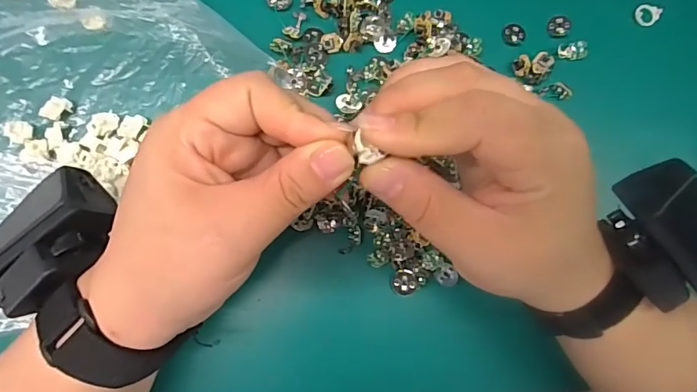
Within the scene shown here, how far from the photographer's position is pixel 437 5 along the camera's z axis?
307 millimetres

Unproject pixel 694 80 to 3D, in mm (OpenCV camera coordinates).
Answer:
(237, -79, 322)

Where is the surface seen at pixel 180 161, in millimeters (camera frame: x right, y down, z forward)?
(-60, -12, 167)

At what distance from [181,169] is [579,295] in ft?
0.56

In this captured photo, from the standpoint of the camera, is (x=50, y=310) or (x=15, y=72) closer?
(x=50, y=310)

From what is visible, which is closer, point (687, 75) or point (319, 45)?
point (319, 45)

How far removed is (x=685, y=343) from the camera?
0.740 feet

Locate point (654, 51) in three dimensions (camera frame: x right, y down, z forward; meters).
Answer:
(0.209, -0.099, 0.321)

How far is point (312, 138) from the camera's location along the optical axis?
0.555 ft

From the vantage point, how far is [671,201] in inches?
7.12

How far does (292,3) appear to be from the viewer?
0.29 meters

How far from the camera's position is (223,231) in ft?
0.53

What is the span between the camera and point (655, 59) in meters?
0.32

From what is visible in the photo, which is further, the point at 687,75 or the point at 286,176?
the point at 687,75

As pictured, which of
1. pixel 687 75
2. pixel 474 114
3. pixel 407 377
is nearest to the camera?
pixel 474 114

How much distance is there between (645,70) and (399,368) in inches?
11.55

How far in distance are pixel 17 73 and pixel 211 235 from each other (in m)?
0.20

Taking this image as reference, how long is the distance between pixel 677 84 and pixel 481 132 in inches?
9.98

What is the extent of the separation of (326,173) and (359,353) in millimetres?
281

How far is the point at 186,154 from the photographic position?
0.17 meters

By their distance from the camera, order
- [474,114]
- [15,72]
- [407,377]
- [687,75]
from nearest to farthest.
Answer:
1. [474,114]
2. [15,72]
3. [687,75]
4. [407,377]

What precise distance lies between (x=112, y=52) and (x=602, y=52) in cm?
31.5

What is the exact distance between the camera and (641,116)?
12.44 inches
